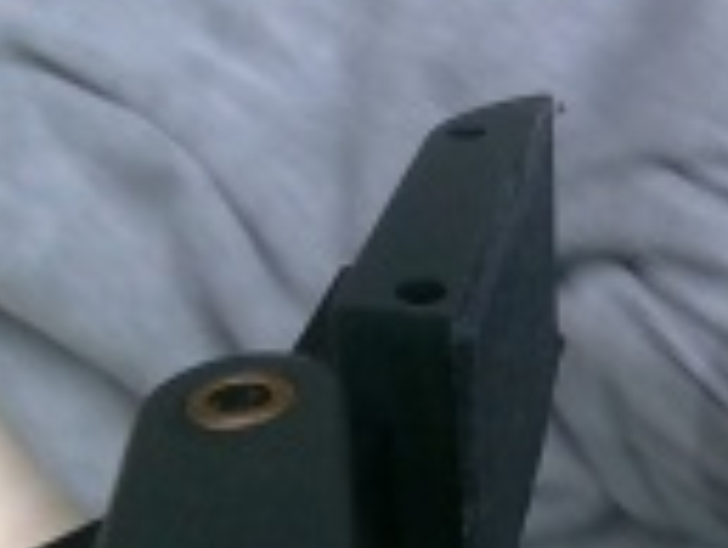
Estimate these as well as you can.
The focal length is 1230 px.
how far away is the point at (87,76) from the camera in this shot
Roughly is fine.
approx. 19 centimetres
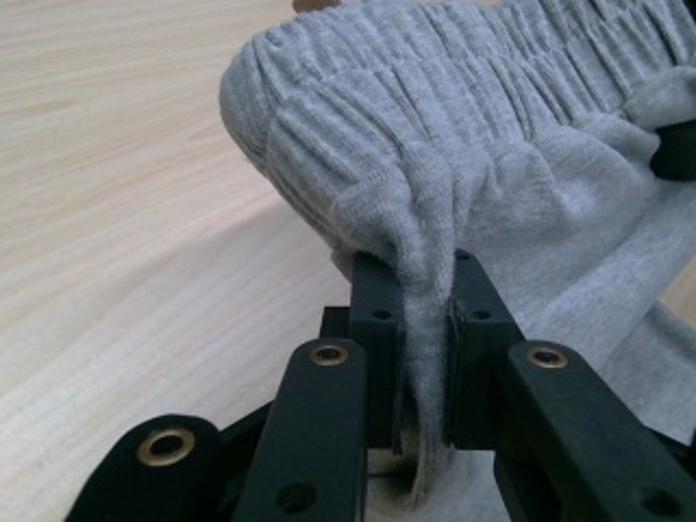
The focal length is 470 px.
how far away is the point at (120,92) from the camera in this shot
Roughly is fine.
approx. 28 centimetres
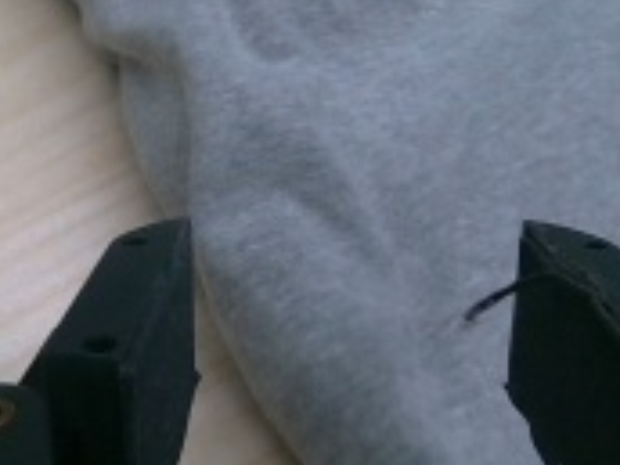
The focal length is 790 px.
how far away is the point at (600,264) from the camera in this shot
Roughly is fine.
approx. 9 centimetres
